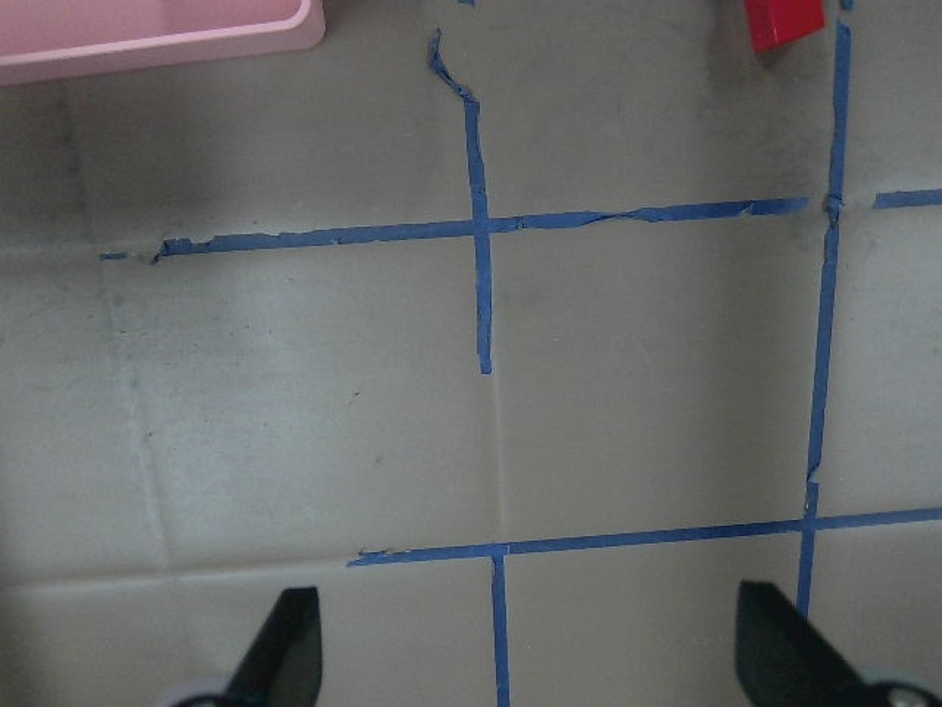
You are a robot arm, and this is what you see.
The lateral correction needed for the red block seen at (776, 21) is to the right.
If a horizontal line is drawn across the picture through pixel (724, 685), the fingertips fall above it.
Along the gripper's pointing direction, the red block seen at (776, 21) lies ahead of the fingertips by 10.3 inches.
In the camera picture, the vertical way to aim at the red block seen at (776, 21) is up.
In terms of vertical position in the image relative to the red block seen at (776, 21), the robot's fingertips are further down.
